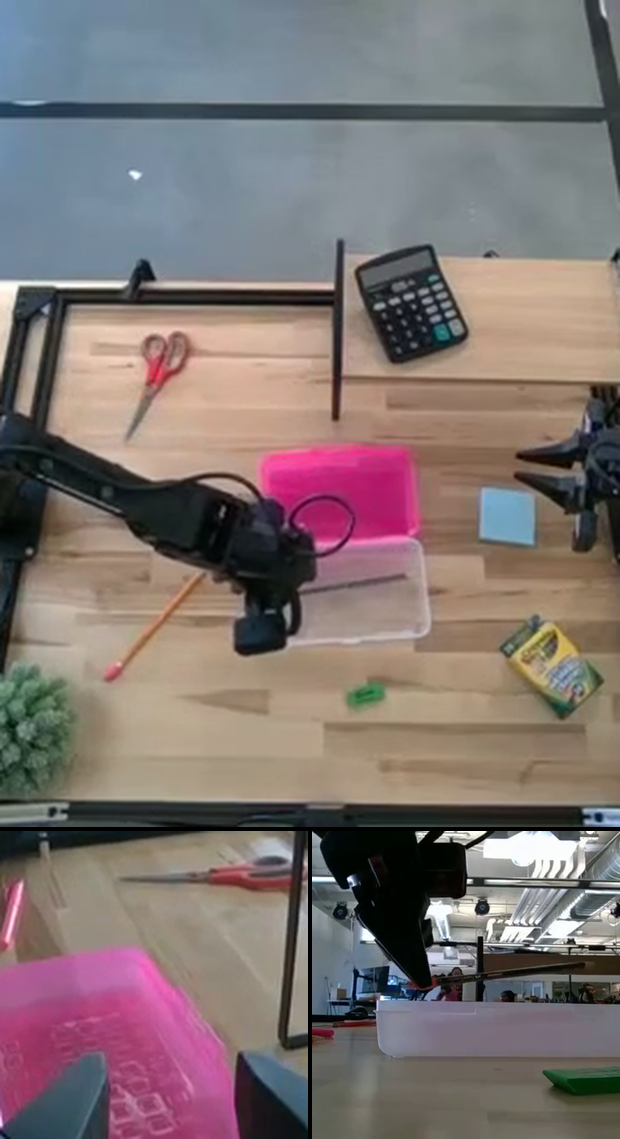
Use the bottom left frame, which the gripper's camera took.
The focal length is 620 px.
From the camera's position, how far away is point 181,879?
655 millimetres

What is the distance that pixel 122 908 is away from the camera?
60.0 centimetres

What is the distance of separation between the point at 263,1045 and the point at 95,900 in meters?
0.276

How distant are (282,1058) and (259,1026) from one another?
37 mm

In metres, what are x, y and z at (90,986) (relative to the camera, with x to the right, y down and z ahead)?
(-0.049, 0.001, 0.460)

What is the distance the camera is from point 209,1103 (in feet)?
1.178

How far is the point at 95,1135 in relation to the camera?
8.3 cm

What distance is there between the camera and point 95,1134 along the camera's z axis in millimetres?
83

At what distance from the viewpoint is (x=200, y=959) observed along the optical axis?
1.678ft

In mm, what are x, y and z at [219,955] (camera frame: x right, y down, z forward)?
(53, -25, 517)

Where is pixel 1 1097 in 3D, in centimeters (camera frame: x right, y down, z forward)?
(-9.3, 6.8, 36.5)

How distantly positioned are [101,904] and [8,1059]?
253 millimetres

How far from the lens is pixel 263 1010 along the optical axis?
447mm

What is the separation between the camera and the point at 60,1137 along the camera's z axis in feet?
0.235

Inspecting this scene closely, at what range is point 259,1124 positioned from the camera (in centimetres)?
9.2

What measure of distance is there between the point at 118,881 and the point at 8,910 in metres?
0.131
